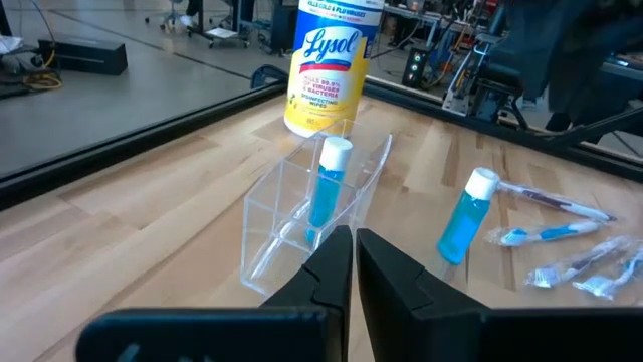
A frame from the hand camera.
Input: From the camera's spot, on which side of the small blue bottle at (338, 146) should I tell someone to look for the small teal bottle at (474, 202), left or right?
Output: Right
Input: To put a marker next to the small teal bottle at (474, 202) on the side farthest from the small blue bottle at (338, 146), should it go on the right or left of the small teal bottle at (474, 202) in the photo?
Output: Right
